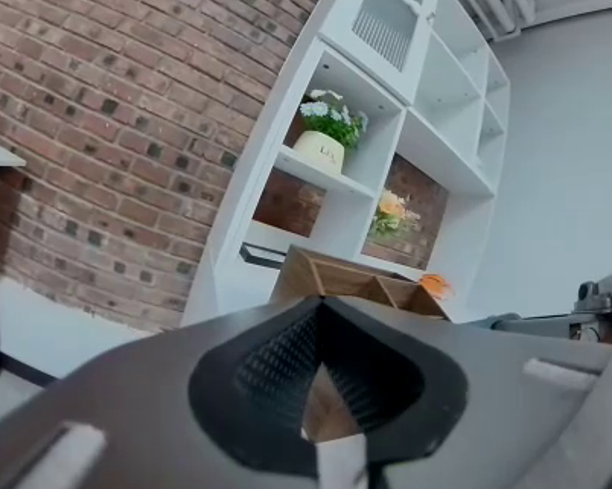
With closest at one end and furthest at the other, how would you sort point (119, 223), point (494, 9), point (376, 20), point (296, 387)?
point (296, 387) → point (376, 20) → point (119, 223) → point (494, 9)

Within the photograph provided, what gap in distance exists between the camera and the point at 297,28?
57.3 cm

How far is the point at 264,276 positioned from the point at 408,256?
89.9cm

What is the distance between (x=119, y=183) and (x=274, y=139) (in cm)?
48.9

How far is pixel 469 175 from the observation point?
75.0cm

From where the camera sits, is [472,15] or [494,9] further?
[472,15]

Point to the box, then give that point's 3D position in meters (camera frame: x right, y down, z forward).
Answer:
(352, 282), at (0.053, 0.045, 0.268)

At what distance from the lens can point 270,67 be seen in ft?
1.944

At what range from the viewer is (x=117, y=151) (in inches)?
19.77

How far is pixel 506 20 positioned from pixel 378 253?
174.4 centimetres

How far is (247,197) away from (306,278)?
0.759 feet

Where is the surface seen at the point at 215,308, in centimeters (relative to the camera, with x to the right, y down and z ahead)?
(-12.7, 9.4, 32.5)

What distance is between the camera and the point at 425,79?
0.684 m

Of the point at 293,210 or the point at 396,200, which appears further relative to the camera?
the point at 293,210

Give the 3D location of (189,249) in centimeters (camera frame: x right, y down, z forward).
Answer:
(-35.2, 2.5, 67.5)

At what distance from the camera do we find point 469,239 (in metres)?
0.923

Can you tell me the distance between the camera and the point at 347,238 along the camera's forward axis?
56.9 centimetres

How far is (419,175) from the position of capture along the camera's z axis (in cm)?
101.2
